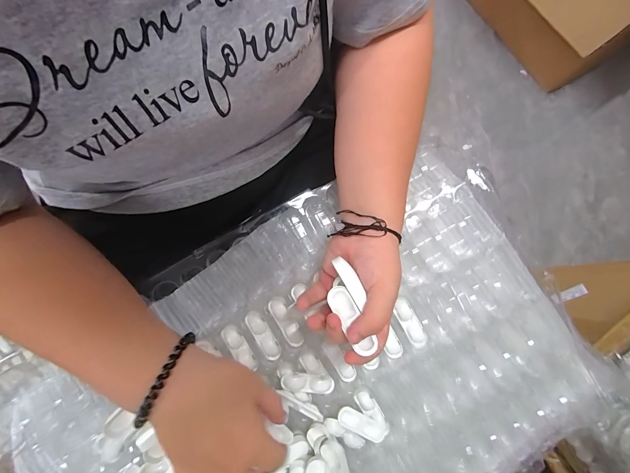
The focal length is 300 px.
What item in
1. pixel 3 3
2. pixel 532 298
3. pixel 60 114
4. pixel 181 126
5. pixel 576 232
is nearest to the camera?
pixel 3 3

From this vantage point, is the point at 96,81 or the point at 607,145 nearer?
the point at 96,81

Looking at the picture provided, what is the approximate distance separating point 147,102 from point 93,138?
0.040 meters

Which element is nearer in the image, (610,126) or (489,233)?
(489,233)

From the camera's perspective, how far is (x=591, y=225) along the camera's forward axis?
107.3 cm

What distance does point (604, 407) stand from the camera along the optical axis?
0.436 m

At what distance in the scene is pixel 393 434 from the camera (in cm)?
36.5

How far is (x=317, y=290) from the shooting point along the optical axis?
305 mm

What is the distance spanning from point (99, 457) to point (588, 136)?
1.626m

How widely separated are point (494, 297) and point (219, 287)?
0.319 meters

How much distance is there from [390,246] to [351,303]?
0.216ft

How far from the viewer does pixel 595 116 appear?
1.197m

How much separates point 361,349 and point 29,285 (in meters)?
0.272

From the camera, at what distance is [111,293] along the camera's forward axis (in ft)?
0.882

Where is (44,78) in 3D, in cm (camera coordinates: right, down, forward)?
(-14.6, -8.6, 16.2)

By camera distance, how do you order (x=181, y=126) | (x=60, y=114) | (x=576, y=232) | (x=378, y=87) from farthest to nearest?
(x=576, y=232) → (x=378, y=87) → (x=181, y=126) → (x=60, y=114)

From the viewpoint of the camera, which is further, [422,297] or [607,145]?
[607,145]

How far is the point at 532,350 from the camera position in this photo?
13.78 inches

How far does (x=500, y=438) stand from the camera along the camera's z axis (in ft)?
1.175

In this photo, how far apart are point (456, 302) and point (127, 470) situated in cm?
40.3

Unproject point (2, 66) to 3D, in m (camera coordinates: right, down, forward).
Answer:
(-0.159, -0.086, 0.152)

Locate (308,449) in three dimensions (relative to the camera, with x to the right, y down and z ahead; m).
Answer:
(-0.008, 0.244, 0.346)

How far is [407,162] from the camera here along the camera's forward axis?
0.315m
